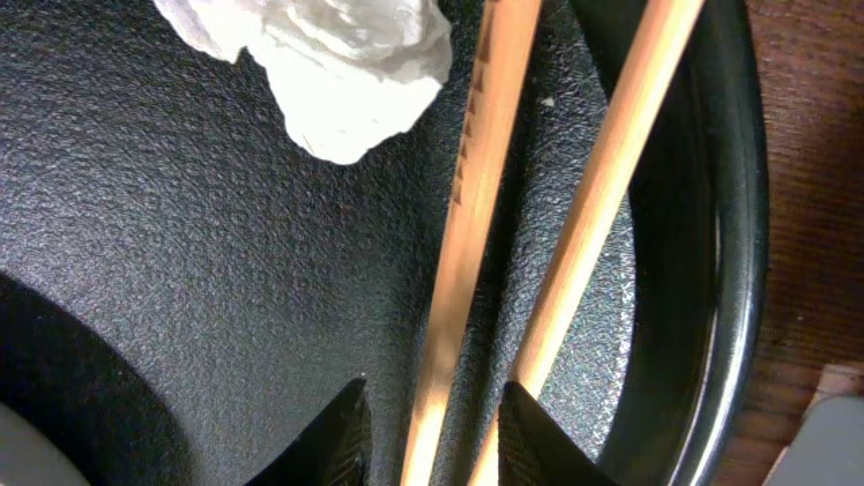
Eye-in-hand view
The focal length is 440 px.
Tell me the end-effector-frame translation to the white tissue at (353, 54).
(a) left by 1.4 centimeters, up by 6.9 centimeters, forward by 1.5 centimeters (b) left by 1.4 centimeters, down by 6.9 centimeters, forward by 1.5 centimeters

a

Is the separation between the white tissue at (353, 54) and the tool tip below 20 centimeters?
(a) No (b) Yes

b

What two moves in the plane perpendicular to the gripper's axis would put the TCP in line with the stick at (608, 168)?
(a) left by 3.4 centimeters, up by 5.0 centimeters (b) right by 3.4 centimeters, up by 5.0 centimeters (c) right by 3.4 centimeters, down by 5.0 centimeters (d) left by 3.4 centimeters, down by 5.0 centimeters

b

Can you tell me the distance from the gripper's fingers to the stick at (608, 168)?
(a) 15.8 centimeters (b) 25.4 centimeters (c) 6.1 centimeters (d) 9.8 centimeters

c

